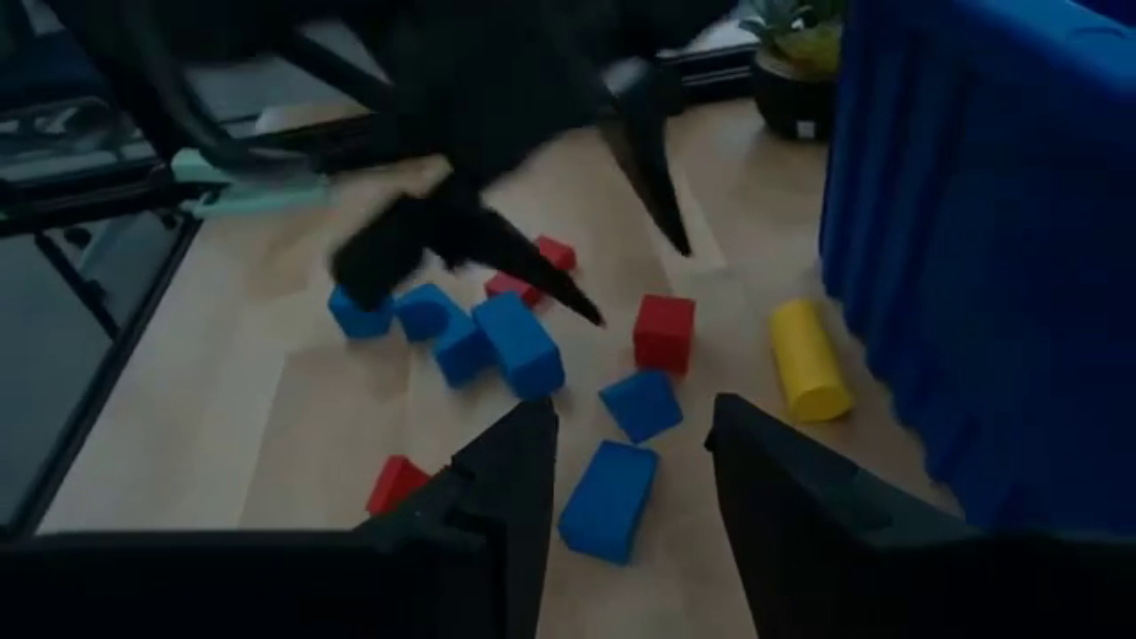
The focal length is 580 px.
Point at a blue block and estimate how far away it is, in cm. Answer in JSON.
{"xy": [600, 513], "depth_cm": 25.9}
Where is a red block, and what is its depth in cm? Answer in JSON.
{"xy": [664, 322], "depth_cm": 32.1}
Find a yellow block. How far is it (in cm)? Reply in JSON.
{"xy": [819, 396], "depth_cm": 28.5}
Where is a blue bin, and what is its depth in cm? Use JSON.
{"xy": [980, 220], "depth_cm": 19.8}
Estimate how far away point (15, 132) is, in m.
1.472
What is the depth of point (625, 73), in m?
0.223
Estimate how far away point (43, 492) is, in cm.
32.6
